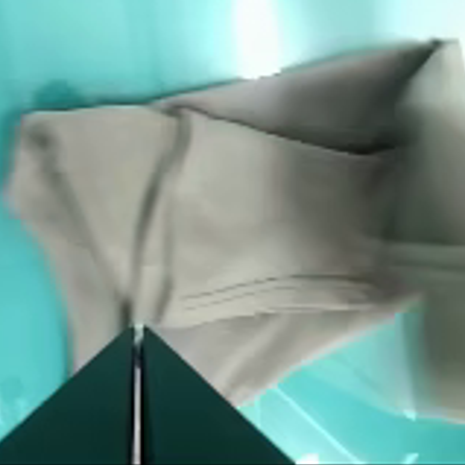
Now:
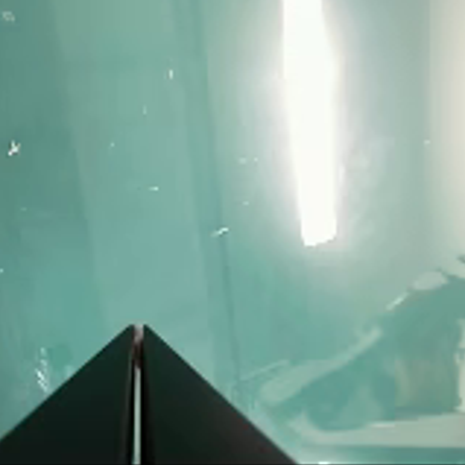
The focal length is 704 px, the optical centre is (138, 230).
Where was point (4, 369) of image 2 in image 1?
out of view
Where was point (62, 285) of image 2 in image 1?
out of view
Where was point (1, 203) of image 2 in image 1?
out of view
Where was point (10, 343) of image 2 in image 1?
out of view
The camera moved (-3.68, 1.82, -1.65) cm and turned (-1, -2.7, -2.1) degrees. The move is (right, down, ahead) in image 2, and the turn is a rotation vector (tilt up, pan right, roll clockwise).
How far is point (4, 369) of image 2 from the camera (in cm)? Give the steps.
Same point in image 1: out of view, so can't triangulate
Estimated depth ≈ 37.3 cm
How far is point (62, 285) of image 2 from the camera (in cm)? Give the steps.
Same point in image 1: out of view, so can't triangulate
Estimated depth ≈ 37.8 cm
